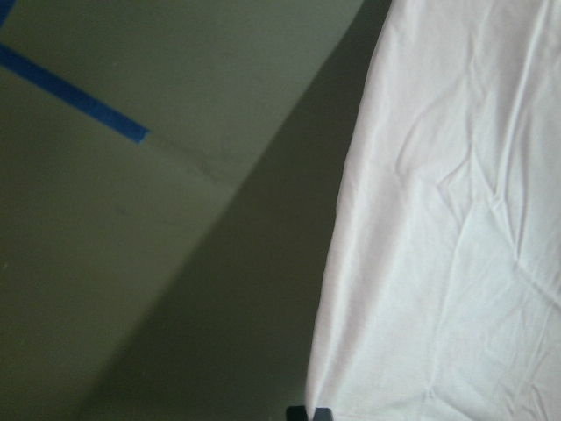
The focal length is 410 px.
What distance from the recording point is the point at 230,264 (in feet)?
0.829

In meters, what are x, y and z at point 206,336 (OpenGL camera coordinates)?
(-0.047, -0.078, -0.257)

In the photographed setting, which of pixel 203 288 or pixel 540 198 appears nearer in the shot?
pixel 203 288

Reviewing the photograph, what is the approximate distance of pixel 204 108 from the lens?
0.774 feet

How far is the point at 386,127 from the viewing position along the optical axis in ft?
0.819

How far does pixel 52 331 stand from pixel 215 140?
14.8 cm

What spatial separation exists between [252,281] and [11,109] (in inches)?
6.50

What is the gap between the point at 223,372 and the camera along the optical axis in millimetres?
263

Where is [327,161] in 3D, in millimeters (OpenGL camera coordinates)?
(29, 32, -253)

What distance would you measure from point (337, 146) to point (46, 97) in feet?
0.545

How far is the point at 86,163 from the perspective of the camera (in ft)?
0.750

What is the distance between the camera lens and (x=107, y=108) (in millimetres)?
226

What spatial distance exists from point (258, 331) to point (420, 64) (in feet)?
0.644

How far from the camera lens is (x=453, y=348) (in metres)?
0.275

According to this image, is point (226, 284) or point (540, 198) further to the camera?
point (540, 198)

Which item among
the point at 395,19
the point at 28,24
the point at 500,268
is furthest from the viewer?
the point at 500,268

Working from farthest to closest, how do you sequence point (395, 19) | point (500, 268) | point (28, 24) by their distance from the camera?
point (500, 268) → point (395, 19) → point (28, 24)

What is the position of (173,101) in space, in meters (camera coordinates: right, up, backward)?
(-0.061, 0.064, -0.232)

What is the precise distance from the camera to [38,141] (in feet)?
0.729

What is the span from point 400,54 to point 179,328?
0.216 metres

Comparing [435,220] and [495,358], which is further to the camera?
[495,358]

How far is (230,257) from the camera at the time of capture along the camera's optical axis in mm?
252

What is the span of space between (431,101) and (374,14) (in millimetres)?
63
